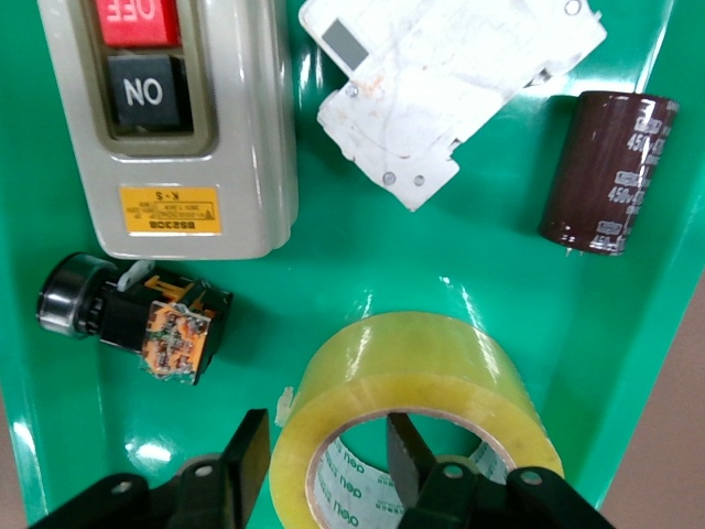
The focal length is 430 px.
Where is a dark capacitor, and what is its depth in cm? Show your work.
Pixel: (606, 170)
Opposite edges: (582, 250), (632, 92)
Span in pixels = √((632 − 582)² + (250 − 92)²) = 166 px
Physical span ≈ 5.1 cm
Distance from the camera = focal length × physical span ÷ span in pixels = 430 × 5.1 ÷ 166 = 13.2 cm
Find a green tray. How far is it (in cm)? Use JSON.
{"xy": [386, 277], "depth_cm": 18.3}
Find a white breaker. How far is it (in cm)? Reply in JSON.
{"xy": [441, 77], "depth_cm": 12.3}
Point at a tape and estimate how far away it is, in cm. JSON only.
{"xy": [413, 386], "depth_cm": 14.2}
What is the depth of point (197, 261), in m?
0.188
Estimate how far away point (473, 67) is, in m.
0.122
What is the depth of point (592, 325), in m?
0.173
